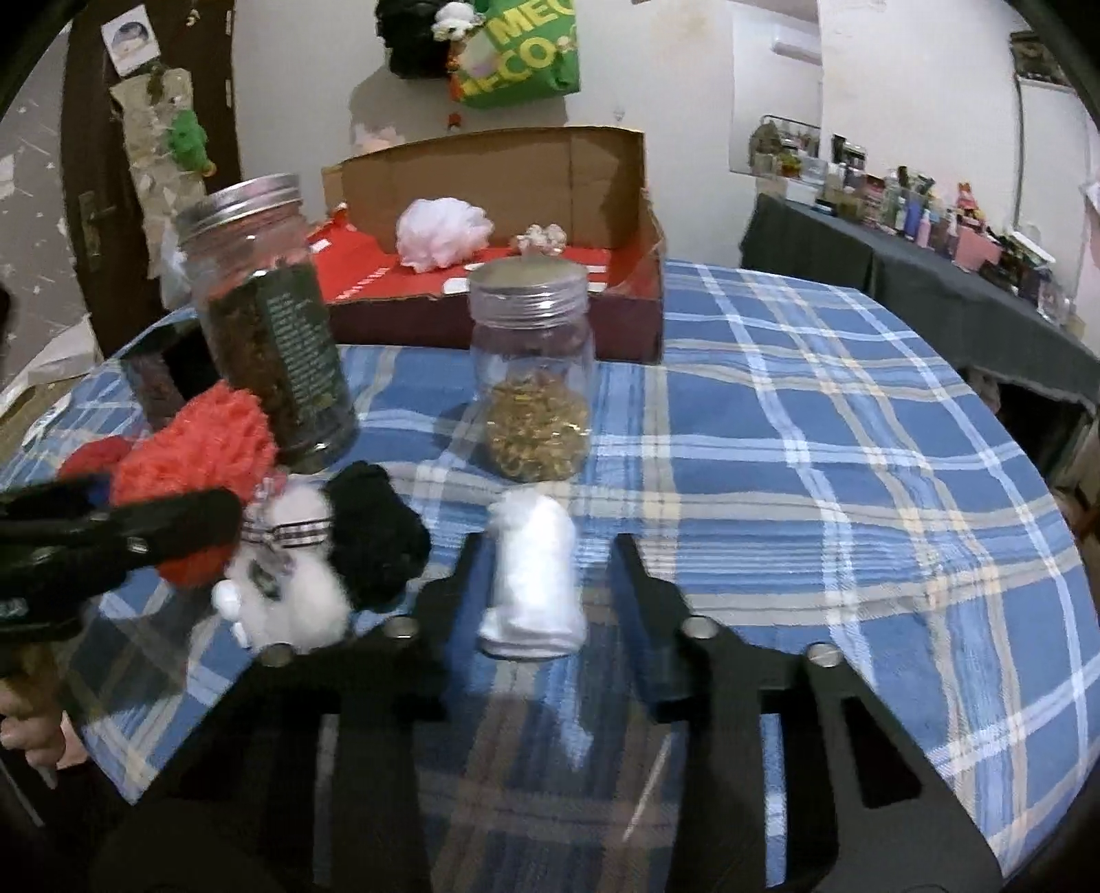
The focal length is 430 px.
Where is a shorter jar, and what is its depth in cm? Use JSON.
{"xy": [533, 371], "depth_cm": 13.8}
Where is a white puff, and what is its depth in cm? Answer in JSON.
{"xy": [443, 231], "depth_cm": 35.6}
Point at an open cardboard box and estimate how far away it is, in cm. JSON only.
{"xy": [495, 207], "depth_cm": 41.8}
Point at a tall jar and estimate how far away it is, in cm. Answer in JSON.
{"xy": [268, 317], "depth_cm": 12.9}
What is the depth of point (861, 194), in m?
0.743
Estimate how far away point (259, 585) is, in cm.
10.3
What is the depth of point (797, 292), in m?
0.345
